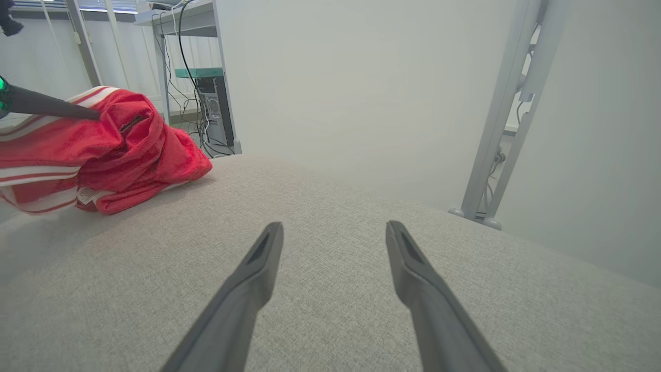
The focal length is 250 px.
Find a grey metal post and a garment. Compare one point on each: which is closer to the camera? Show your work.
Grey metal post: pixel (494, 119), depth ≈ 46.7 cm
Garment: pixel (114, 150), depth ≈ 27.4 cm
Depths: 27.4 < 46.7
Closer: garment
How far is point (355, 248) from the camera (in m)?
0.238
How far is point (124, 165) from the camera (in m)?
0.282
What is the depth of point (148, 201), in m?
0.328
